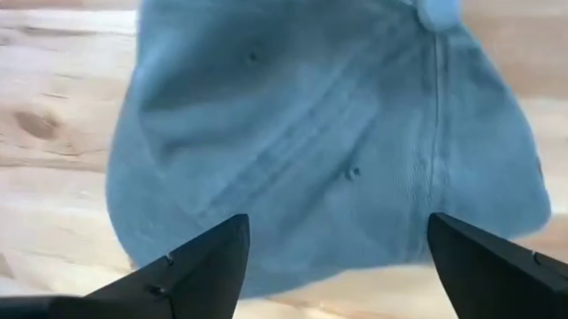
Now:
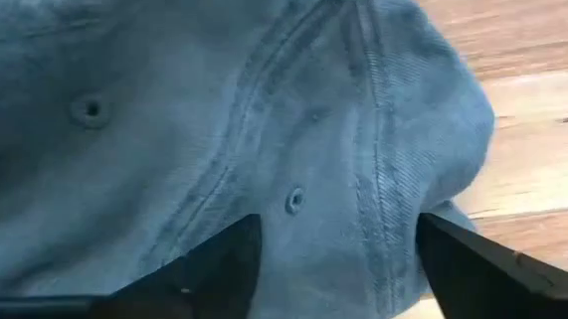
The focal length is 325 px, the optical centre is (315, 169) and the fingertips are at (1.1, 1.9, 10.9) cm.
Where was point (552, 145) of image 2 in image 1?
[559, 160]
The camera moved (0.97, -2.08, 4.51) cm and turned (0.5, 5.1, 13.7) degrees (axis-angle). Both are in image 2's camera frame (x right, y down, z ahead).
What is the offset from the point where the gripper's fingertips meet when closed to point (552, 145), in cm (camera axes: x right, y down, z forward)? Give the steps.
Match in image 1: (559, 160)
Lens distortion: small
With the camera's turn undone = (559, 160) rotated by (-0.5, -5.1, -13.7) degrees = (509, 112)
Shift in x = 509 - 552 = -43 px
Pixels from centre = 509 - 315 = 194 px
Depth = (focal length * move right - pixels from centre * move ahead) / shift = (325 * 0.97 - 194 * 4.51) / (-43) = (315.25 - 874.94) / (-43) = -559.69 / (-43) = 13.0 cm
Right of the camera = (x - centre x) * depth / focal length = (552 - 315) * 13.0 / 325 = 9.5 cm
Down from the camera = (y - centre y) * depth / focal length = (145 - 169) * 13.0 / 325 = -1.0 cm
Offset = (right, down, depth) - fingertips = (9.5, -1.0, 13.0) - (1.1, 1.9, 10.9) = (8.4, -2.9, 2.1) cm
Between the fingers? no
